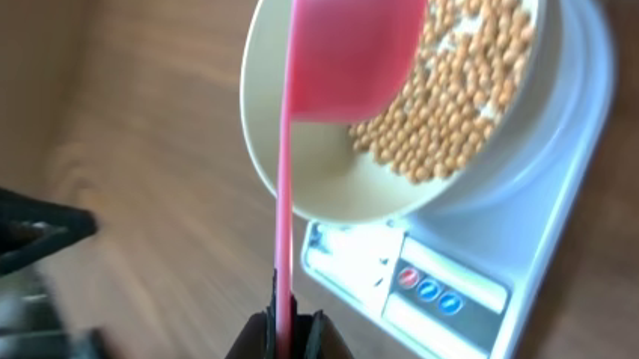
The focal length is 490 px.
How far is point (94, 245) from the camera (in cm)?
68.4
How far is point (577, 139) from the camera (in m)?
0.219
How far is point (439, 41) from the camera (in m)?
0.253
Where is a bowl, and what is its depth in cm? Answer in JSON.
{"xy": [348, 190], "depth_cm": 26.1}
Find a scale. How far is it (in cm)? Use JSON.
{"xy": [439, 272], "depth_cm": 26.1}
